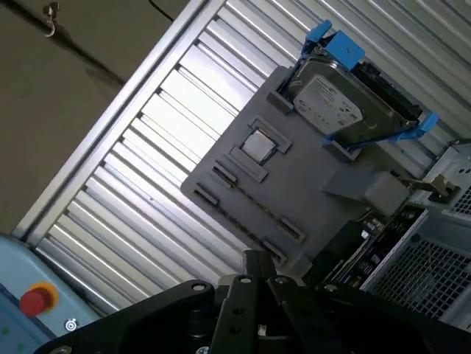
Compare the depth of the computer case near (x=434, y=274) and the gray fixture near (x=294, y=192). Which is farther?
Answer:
gray fixture
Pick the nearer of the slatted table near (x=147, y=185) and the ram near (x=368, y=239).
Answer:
ram
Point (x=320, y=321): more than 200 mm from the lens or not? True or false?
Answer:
False.
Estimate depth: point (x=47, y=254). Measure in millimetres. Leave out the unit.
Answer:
378
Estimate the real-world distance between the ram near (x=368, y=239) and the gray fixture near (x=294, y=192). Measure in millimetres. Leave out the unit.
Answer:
104
